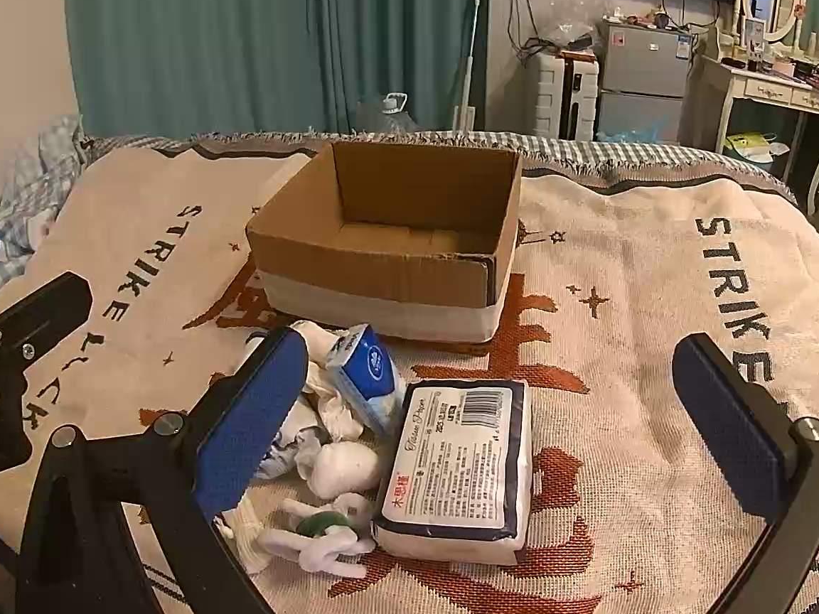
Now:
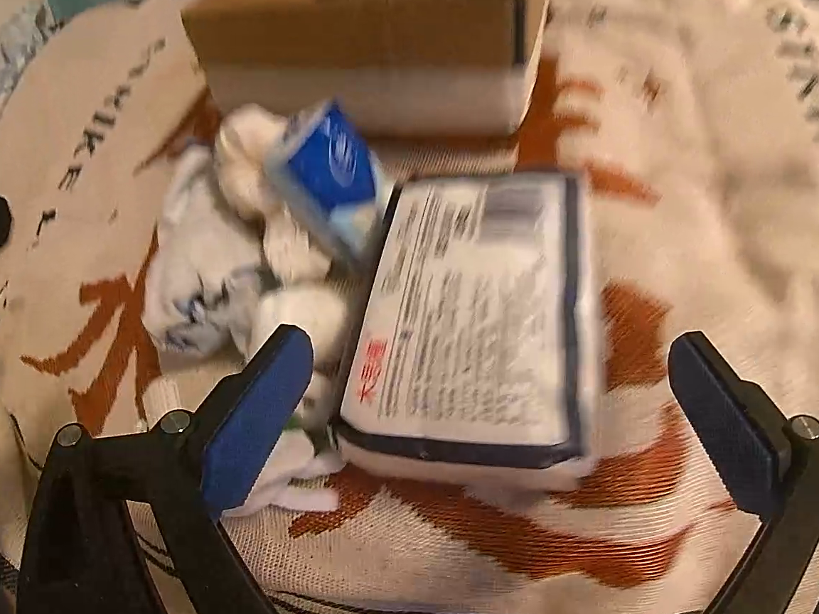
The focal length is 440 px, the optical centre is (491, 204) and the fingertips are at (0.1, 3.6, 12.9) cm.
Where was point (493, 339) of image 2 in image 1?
[468, 476]
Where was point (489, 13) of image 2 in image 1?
[471, 273]
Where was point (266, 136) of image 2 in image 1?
[324, 346]
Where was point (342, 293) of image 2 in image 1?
[373, 447]
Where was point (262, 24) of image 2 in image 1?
[314, 257]
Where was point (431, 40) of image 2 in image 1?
[433, 288]
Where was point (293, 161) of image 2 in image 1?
[344, 367]
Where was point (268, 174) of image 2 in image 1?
[328, 373]
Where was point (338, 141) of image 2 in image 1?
[372, 357]
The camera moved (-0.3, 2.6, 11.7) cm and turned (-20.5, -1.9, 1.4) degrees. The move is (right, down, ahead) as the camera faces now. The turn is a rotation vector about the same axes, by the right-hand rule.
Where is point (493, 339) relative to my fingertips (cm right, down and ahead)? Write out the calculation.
Match in image 1: (468, 476)
Lens distortion: too large to triangulate
Depth: about 12.6 cm
Right of the camera = (x - centre x) * depth / focal length = (493 - 491) * 12.6 / 440 = 0.1 cm
Down from the camera = (y - centre y) * depth / focal length = (339 - 204) * 12.6 / 440 = 3.9 cm
Offset = (right, down, depth) - fingertips = (0.1, 3.9, 12.6) - (0.1, 3.6, 12.9) = (0.0, 0.3, -0.3) cm
Is that point where the fingertips would close? yes
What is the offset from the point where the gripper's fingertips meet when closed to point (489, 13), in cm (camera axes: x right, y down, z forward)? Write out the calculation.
Match in image 1: (471, 273)
Lens distortion: too large to triangulate
Depth: about 19.3 cm
Right of the camera: about -0.1 cm
Down from the camera: about -9.0 cm
Offset = (right, down, depth) - fingertips = (-0.1, -9.0, 19.3) - (0.1, 3.6, 12.9) = (-0.2, -12.6, 6.4) cm
Is that point where the fingertips would close? no
